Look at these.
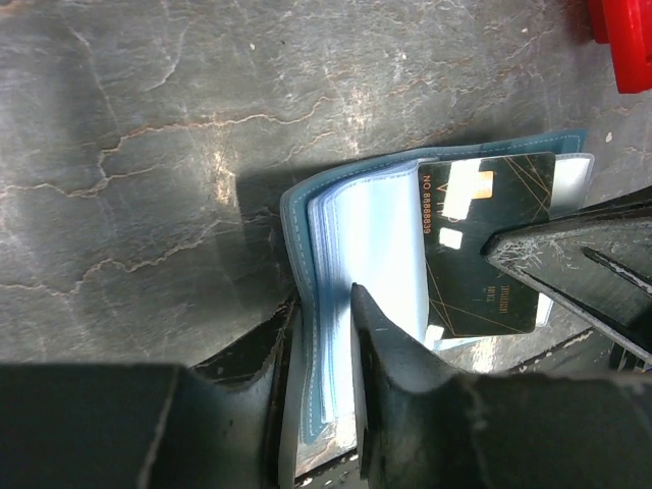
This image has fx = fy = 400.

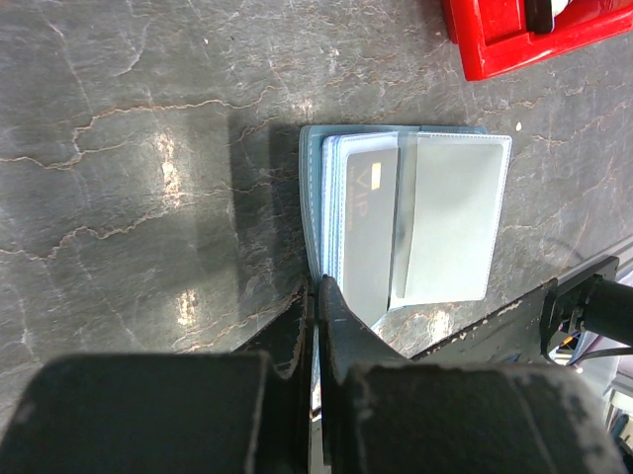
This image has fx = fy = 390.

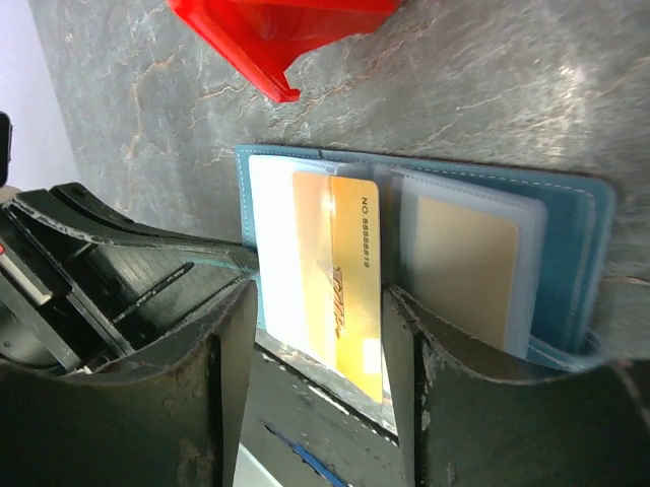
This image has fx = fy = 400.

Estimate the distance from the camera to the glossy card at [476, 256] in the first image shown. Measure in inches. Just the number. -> 6.7
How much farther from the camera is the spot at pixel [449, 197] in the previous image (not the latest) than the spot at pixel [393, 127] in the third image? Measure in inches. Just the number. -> 2.3
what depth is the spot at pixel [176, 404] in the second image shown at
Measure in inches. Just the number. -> 1.2
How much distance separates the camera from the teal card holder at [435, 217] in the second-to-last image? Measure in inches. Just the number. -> 7.9
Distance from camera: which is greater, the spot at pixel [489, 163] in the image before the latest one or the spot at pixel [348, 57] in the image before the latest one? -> spot at pixel [489, 163] in the image before the latest one
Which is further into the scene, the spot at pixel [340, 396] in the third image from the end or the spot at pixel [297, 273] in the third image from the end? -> spot at pixel [340, 396] in the third image from the end
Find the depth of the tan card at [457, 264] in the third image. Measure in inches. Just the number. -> 4.9
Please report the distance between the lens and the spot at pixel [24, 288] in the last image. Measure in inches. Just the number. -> 7.4
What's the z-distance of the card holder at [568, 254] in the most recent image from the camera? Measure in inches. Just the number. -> 4.2
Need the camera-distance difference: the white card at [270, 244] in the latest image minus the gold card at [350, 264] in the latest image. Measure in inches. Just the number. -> 1.7
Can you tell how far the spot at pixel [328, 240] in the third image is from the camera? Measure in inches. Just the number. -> 6.2
